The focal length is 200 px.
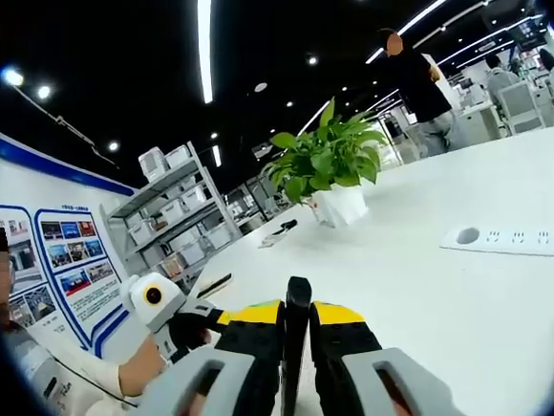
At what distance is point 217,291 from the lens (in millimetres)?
617

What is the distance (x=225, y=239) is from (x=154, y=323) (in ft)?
7.379

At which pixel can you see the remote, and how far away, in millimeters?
(294, 346), 98 millimeters

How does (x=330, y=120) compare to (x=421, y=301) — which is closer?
(x=421, y=301)

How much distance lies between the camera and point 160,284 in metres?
0.227

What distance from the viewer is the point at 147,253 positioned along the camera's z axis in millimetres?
2602

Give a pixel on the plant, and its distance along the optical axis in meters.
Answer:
(328,164), 0.440 meters

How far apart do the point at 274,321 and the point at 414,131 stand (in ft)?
9.126

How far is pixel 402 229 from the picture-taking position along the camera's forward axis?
0.339 meters

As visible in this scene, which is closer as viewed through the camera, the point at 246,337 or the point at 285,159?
the point at 246,337

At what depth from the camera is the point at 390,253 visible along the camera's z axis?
0.969 ft

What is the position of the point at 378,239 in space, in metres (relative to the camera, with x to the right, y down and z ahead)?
(0.206, 0.064, 0.368)

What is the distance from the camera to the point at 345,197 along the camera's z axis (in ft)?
1.790

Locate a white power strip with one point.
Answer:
(519, 241)

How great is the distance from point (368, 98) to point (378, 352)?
632.4 centimetres

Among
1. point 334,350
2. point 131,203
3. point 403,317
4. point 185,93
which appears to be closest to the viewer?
point 334,350

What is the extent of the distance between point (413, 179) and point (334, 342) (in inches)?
27.84

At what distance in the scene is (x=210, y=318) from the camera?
21.1cm

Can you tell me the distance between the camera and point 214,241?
2.356m

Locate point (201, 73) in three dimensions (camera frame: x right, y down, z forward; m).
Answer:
(-0.910, -1.557, 1.829)
